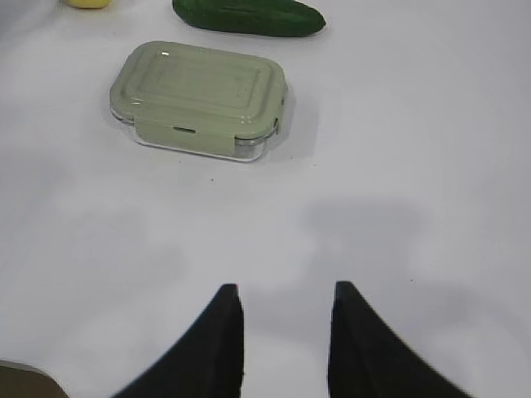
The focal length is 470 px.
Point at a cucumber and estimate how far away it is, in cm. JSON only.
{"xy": [279, 18], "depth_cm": 53.6}
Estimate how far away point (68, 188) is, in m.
0.418
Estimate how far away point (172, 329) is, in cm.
35.1
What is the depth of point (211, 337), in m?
0.091
